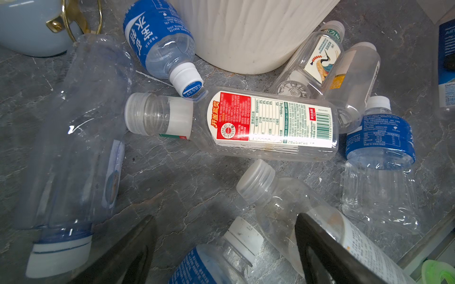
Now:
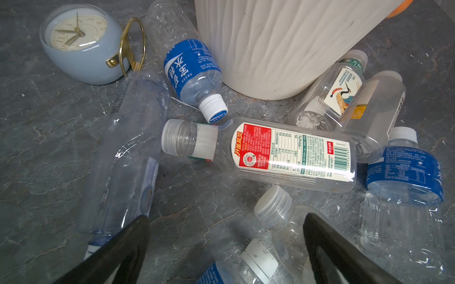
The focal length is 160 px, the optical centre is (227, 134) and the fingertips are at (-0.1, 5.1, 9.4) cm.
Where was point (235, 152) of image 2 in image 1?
[211, 123]
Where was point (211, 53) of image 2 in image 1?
[180, 17]
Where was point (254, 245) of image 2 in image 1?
[237, 223]
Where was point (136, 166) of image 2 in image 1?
[94, 147]
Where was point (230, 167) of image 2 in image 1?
[208, 143]
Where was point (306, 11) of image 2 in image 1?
out of view
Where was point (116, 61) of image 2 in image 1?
[61, 25]
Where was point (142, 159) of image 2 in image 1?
[101, 139]
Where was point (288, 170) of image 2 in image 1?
[270, 140]
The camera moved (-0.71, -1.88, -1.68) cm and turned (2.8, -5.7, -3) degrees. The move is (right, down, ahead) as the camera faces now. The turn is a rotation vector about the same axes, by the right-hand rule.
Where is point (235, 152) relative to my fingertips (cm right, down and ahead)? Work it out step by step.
Match in image 1: (211, 123)
Lens distortion: small, but non-square pixels can throw off triangulation
Depth by eye ≈ 15.8 cm
Right of the camera = (x - centre x) · depth / focal length = (235 - 227) · 15.8 / 160 = 0.8 cm
Down from the camera = (y - centre y) · depth / focal length = (152 - 134) · 15.8 / 160 = 1.8 cm
From the fingertips = (right, down, depth) - fingertips = (0.8, 1.8, 15.8) - (-0.1, 5.1, 9.4) = (0.9, -3.3, 6.4) cm
Between the fingers? no
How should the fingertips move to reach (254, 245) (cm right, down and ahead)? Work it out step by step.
Match in image 1: (237, 223)
Lens distortion: small, but non-square pixels can throw off triangulation
Depth by eye ≈ 15.5 cm
Right of the camera ≈ 2.6 cm
Down from the camera ≈ 10.2 cm
From the fingertips = (right, down, depth) - fingertips = (2.6, 10.2, 15.5) - (-0.1, 5.1, 9.4) = (2.7, 5.1, 6.1) cm
Between the fingers? no
